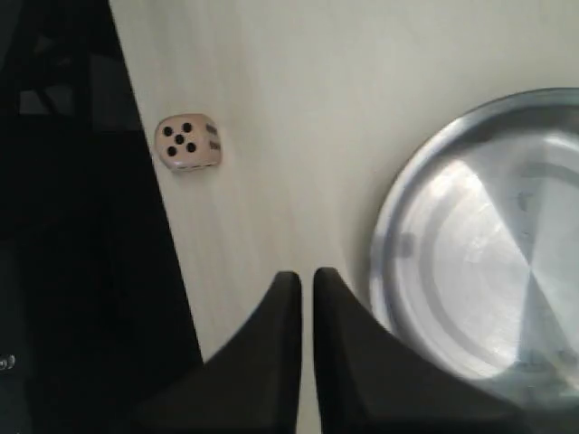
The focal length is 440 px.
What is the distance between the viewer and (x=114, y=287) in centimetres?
43.2

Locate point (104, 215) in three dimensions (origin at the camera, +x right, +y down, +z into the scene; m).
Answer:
(-0.181, 0.016, 0.440)

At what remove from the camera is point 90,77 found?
0.415 m

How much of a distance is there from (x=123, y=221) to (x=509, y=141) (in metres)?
0.348

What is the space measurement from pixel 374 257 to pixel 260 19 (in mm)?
159

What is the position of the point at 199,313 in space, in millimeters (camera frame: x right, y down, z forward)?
(-55, 71, 276)

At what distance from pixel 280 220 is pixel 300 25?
0.118 meters

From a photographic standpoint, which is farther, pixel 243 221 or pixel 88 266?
pixel 88 266

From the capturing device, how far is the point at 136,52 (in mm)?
283

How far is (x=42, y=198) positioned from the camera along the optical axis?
39.7cm

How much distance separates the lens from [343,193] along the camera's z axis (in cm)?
26.6

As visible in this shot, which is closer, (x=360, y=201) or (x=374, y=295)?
(x=374, y=295)

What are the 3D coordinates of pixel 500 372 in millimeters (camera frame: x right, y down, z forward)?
(120, 99, 255)

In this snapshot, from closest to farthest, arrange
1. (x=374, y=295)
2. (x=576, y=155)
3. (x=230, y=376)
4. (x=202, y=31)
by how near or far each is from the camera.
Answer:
(x=230, y=376) → (x=374, y=295) → (x=576, y=155) → (x=202, y=31)

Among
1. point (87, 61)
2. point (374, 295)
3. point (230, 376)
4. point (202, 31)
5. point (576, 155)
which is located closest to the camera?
point (230, 376)

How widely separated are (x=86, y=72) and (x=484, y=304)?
0.375 meters

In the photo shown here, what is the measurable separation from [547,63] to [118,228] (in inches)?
14.98

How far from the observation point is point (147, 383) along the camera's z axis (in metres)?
0.432

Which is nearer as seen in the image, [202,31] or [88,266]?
[202,31]

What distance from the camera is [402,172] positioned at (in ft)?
0.724

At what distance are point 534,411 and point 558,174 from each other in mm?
133

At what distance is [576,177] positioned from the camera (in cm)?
25.0

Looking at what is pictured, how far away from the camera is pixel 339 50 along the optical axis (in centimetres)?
26.7
